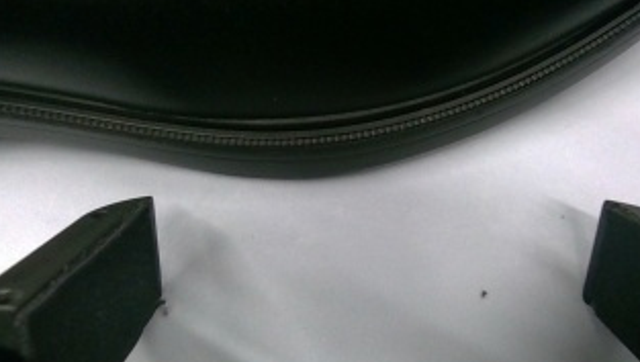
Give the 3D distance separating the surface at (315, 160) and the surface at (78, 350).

2.9 inches

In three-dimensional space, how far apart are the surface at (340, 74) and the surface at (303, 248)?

2.1 inches

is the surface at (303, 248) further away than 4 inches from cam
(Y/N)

Y

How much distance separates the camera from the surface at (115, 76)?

4.1 inches

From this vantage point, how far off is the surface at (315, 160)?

4.8 inches

